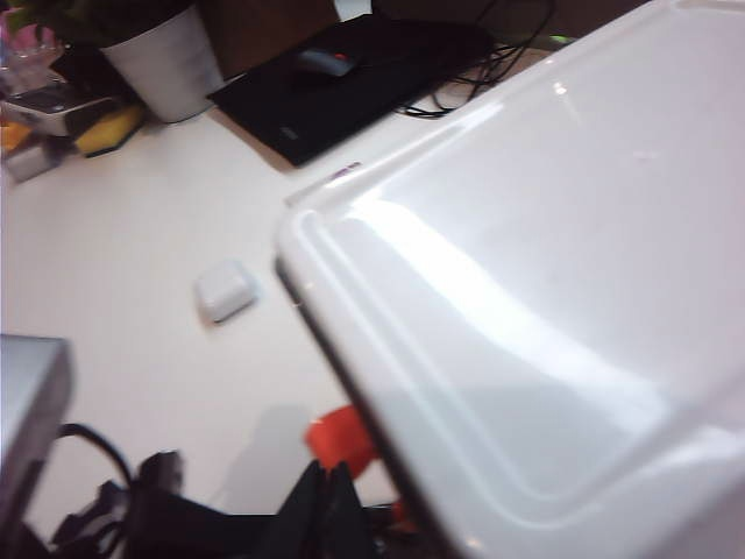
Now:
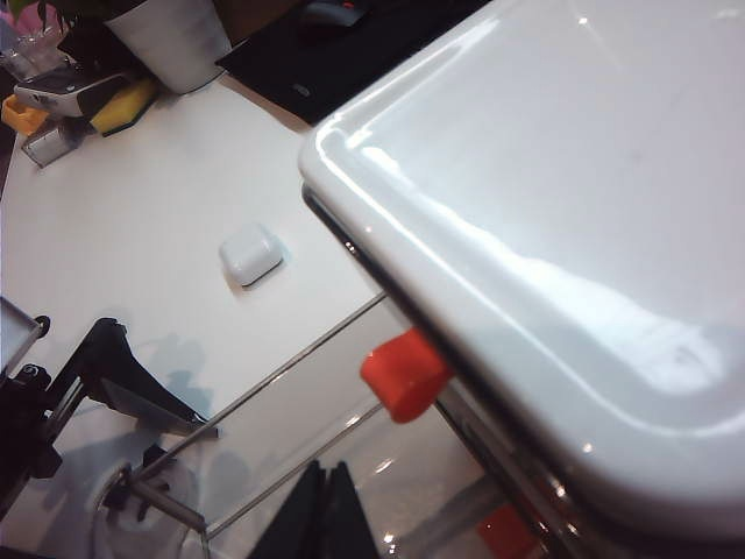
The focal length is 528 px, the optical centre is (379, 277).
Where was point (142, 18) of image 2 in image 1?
[137, 48]
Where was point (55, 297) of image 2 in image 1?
[21, 318]
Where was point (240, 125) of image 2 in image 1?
[225, 160]
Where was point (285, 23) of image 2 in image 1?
[278, 66]
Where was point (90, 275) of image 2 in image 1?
[59, 298]
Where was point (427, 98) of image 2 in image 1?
[397, 187]
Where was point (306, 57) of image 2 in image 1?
[295, 101]
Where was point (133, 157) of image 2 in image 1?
[114, 182]
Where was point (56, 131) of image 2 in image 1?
[38, 148]
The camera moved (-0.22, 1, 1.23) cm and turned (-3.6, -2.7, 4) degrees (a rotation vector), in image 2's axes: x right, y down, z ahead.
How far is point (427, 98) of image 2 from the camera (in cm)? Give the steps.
Match in image 1: (397, 187)
Lens distortion: small
With the camera's turn undone = (397, 187) rotated by (3.6, 2.7, -4) degrees = (415, 150)
Disparity in y = 150 − 98 = 52 px
Pixels from centre = 150 − 277 = -127 px
Depth = (focal length × move down − pixels from centre × move ahead) ÷ disparity = (528 × 1 − (-127) × 1.23) ÷ 52 = (528 − (-156.21)) ÷ 52 = 684.21 ÷ 52 = 13.2 cm
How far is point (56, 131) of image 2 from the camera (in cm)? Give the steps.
Match in image 1: (38, 148)
Lens distortion: small
With the camera's turn undone = (38, 148) rotated by (3.6, 2.7, -4) degrees = (58, 140)
Disparity in y = 140 − 131 = 9 px, too small to triangulate
Depth ≈ 89.8 cm
